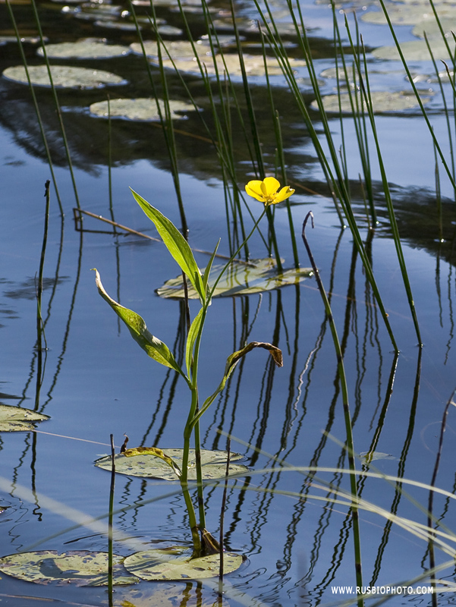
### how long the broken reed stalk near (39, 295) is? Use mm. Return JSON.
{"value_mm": 210}

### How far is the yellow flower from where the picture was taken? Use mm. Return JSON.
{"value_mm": 766}

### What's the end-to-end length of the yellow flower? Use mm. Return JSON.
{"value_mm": 35}

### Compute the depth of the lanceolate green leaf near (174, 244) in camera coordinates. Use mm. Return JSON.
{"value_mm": 755}

